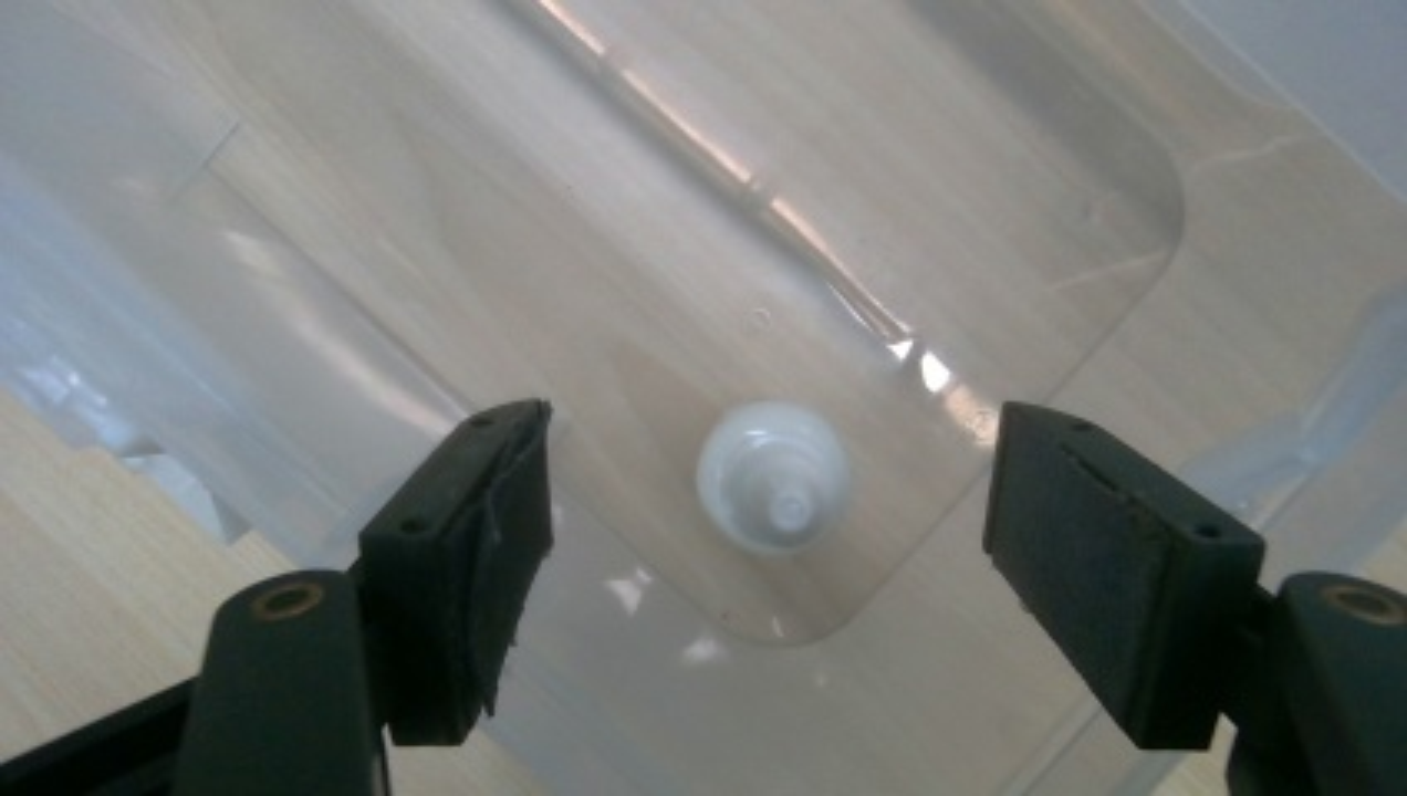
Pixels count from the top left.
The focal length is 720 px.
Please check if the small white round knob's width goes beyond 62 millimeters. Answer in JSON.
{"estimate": false}
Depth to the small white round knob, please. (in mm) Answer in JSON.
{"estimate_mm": 196}
